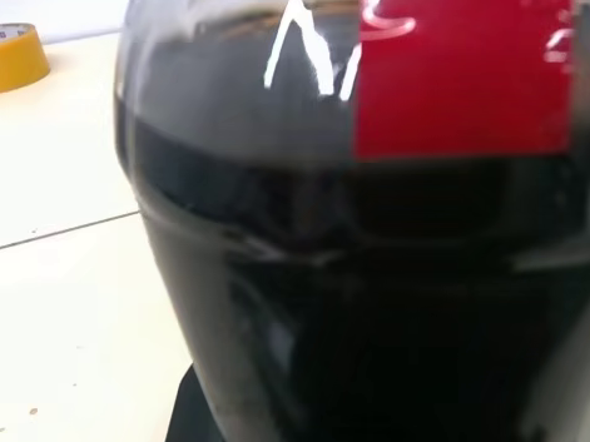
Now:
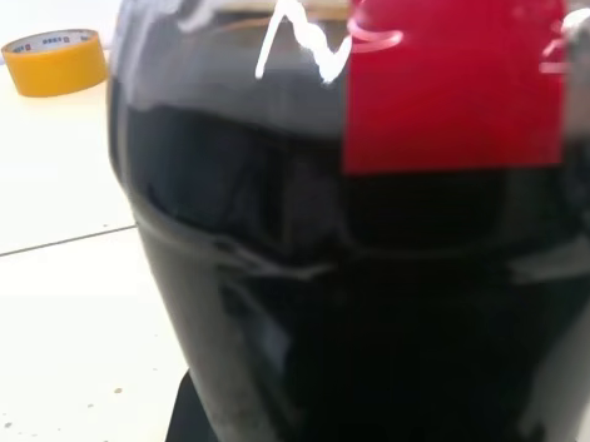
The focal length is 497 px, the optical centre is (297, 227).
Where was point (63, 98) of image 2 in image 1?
[0, 96]
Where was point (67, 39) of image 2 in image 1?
[3, 34]
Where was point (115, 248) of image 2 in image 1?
[51, 255]
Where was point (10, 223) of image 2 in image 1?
out of view
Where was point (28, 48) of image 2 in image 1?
out of view
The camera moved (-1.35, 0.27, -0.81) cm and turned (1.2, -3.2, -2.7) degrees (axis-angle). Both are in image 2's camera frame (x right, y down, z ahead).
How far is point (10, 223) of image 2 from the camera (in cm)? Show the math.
Same point in image 1: out of view, so can't triangulate
Depth ~ 27.2 cm
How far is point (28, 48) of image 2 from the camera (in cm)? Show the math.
Same point in image 1: out of view, so can't triangulate
Depth ~ 45.9 cm
